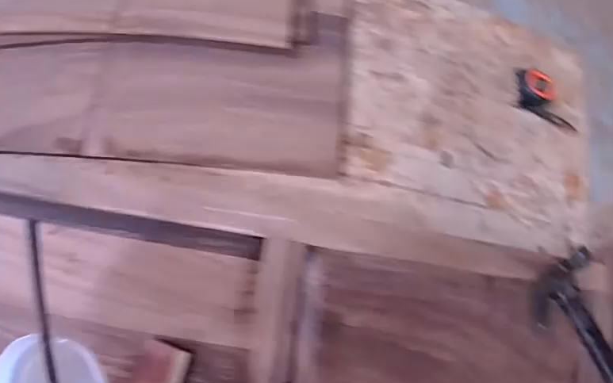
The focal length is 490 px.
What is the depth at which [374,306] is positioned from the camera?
535mm

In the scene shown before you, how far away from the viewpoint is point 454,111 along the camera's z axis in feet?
2.31

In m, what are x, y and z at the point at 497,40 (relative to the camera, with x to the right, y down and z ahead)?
(0.319, -0.268, 0.769)

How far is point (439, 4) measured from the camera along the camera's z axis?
0.77 metres

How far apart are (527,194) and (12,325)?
0.74 m

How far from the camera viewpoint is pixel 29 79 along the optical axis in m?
0.60

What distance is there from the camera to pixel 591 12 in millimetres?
1979

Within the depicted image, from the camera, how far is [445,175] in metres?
0.67

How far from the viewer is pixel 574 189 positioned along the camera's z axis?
0.71 meters

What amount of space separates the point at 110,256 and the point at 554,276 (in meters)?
0.54

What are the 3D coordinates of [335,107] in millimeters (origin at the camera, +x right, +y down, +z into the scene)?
(37, -112, 647)

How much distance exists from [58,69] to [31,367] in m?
0.43

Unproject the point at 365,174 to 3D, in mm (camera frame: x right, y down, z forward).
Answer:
(77, -22, 640)

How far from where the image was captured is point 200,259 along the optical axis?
0.52 meters

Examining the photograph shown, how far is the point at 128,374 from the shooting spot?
1.464 feet

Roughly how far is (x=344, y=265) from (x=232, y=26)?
0.34 metres
